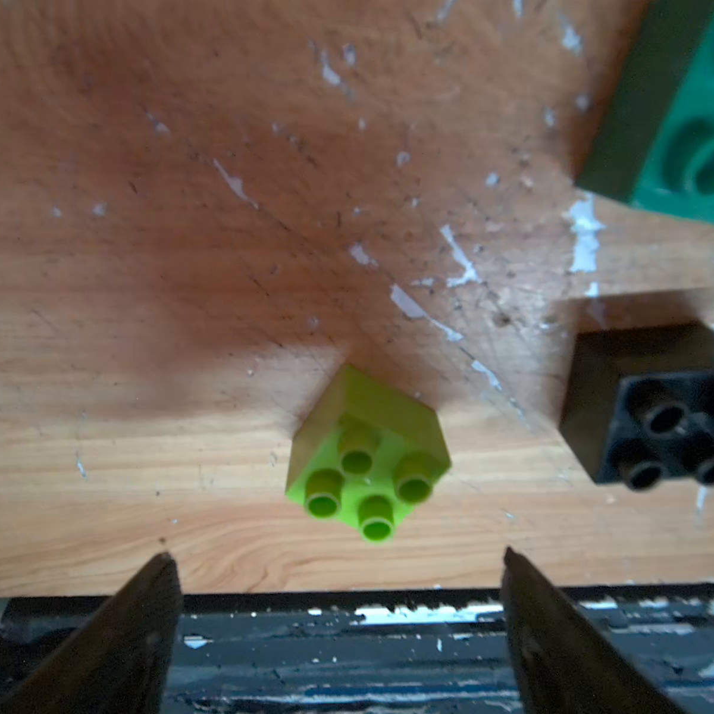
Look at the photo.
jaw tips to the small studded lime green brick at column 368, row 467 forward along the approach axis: 10 millimeters
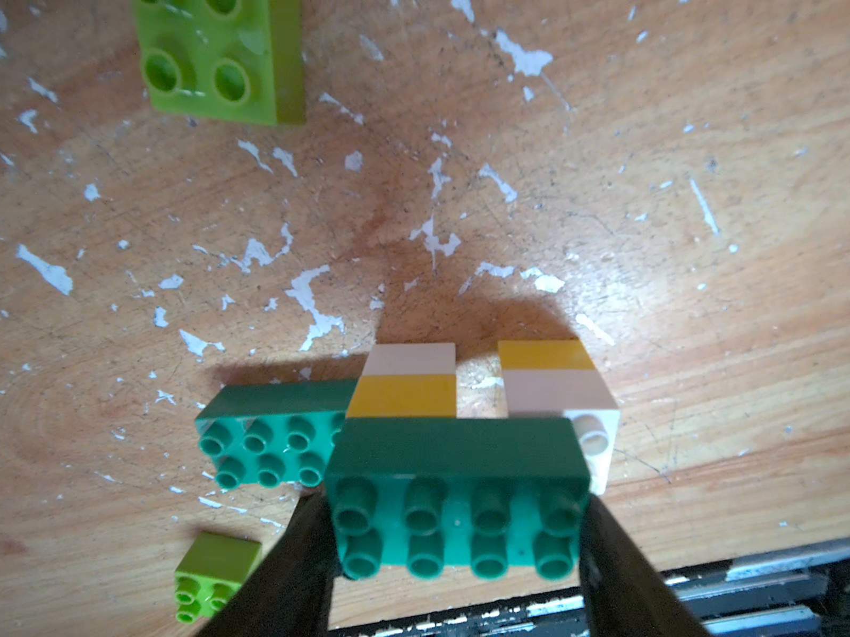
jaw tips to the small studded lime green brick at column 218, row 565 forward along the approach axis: 41 millimeters
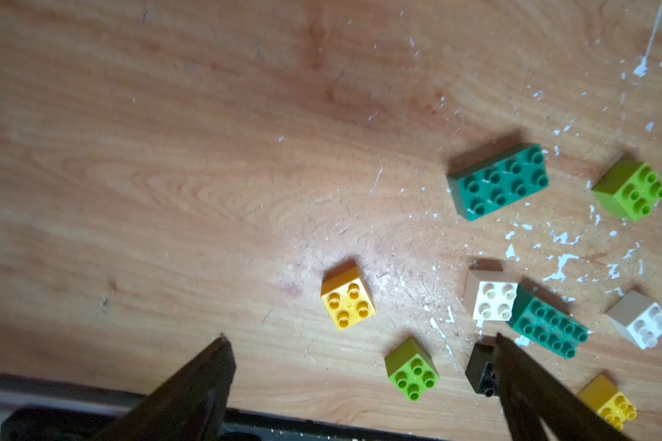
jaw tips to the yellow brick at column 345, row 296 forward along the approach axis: 81 millimeters
